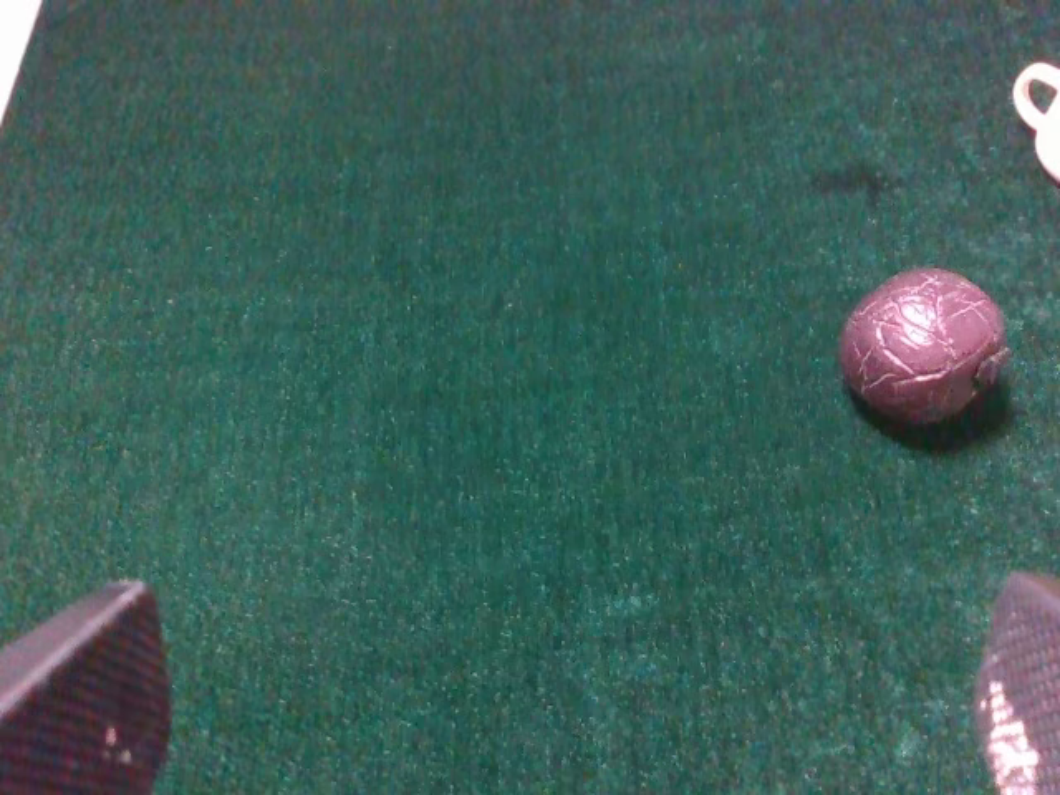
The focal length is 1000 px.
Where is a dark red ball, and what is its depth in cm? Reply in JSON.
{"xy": [923, 343], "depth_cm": 37.8}
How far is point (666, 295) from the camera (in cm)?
45.0
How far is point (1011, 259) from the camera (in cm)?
46.4
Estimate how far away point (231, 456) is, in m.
0.40
